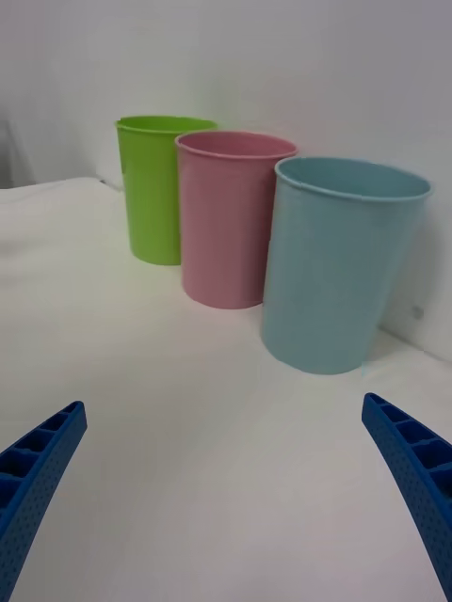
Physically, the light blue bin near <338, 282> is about 26.3 centimeters in length.
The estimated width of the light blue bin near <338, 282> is 14.4 centimeters.
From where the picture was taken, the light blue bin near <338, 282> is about 37.9 centimeters away.
